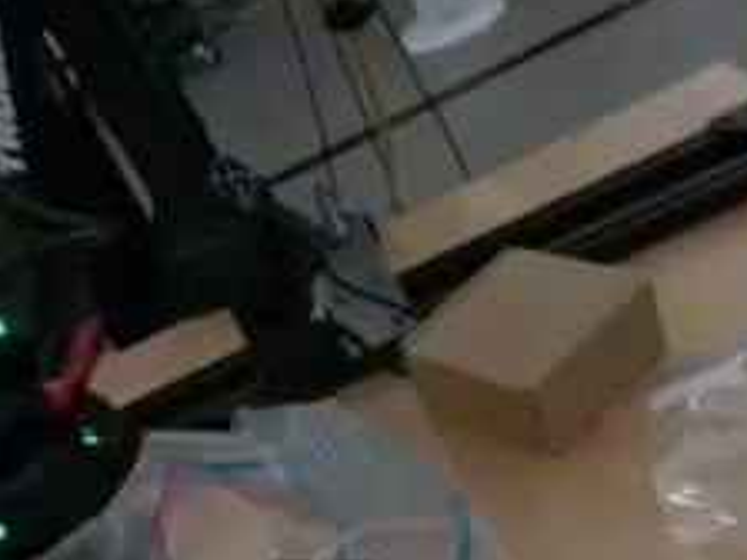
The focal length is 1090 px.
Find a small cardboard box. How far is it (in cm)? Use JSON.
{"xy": [541, 341], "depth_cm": 59.8}
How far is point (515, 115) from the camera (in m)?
2.608
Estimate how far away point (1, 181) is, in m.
0.443
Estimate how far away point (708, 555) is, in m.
0.508
